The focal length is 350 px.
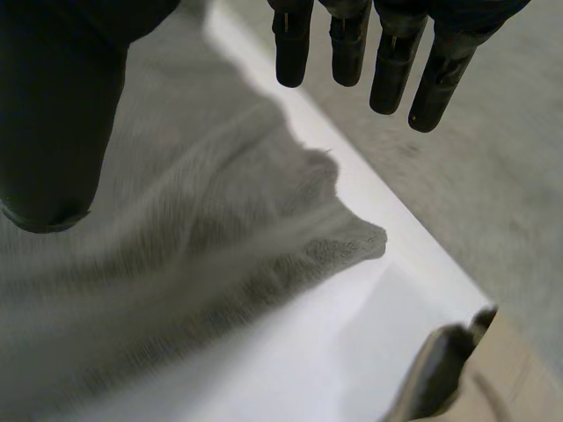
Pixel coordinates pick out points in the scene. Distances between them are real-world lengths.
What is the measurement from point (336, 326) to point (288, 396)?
3.28 inches

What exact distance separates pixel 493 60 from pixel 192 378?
1.934 feet

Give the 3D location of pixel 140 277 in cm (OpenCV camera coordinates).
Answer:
(-8.2, 4.1, 20.4)

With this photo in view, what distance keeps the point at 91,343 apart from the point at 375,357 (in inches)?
8.52

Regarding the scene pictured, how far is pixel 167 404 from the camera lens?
168 mm

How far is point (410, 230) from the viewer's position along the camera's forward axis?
1.799 feet

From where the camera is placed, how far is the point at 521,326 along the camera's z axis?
1.825 feet

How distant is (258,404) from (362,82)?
576 mm

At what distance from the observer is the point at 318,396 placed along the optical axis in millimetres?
225

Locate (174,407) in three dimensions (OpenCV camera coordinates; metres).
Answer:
(-0.051, 0.098, 0.169)

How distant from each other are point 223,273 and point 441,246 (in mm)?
482

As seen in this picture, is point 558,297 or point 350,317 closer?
point 350,317

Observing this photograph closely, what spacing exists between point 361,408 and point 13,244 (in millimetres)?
237

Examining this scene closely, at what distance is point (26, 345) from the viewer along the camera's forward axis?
5.87 inches

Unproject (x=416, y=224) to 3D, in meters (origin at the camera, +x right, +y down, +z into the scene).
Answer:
(0.236, 0.028, 0.591)

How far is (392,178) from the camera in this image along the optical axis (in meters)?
0.630

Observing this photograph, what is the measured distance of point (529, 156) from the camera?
1.687ft

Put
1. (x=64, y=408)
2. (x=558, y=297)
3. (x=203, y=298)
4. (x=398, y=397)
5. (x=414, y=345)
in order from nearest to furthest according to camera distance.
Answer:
(x=64, y=408)
(x=203, y=298)
(x=398, y=397)
(x=414, y=345)
(x=558, y=297)

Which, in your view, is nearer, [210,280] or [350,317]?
[210,280]

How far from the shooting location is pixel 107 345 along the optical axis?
6.66 inches

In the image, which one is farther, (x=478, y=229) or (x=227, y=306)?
(x=478, y=229)

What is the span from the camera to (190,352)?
7.57 inches

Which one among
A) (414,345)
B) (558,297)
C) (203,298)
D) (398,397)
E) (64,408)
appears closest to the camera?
(64,408)
